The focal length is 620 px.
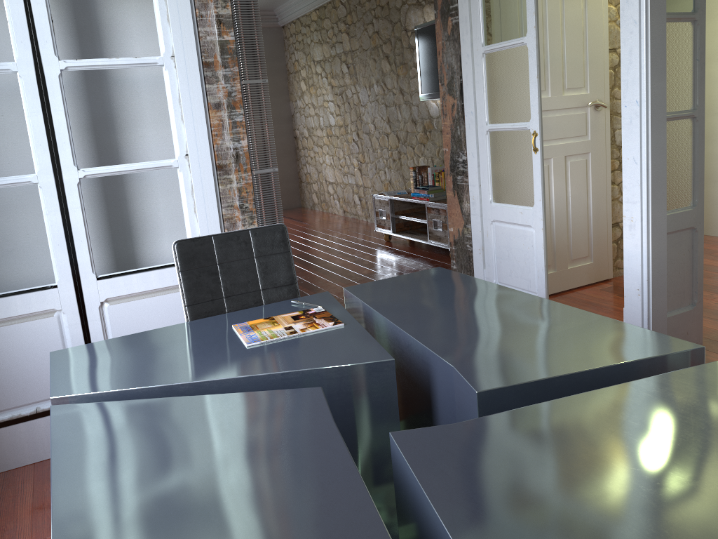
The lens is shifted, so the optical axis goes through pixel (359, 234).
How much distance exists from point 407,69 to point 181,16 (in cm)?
418

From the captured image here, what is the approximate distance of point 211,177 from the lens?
109 inches

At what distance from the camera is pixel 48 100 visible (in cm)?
245

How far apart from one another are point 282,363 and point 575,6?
333 centimetres

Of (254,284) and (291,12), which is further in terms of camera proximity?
(291,12)

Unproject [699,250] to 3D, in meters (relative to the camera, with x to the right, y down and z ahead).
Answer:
(1.65, 0.08, 3.01)

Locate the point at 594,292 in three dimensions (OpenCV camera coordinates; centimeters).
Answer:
(158, 39, 417)

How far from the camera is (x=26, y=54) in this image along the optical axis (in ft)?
7.86

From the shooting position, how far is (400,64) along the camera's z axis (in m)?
6.62

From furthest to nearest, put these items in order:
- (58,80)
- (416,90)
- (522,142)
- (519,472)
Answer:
(416,90), (522,142), (58,80), (519,472)

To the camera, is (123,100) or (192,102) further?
(123,100)

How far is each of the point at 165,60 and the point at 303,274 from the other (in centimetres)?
302

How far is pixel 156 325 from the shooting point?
2.75 metres

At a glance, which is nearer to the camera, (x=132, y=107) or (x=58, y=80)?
(x=58, y=80)

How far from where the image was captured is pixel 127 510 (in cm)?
106

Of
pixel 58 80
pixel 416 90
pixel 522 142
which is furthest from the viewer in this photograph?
pixel 416 90

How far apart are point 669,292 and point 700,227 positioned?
0.35m

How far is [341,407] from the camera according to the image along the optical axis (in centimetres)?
162

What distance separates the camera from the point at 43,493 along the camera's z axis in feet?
7.72

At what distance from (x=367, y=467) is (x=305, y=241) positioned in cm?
536

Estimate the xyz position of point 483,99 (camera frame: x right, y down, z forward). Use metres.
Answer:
(0.71, -0.77, 3.53)

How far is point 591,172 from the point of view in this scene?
4.20 m

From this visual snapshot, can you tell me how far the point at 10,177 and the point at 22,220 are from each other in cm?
40
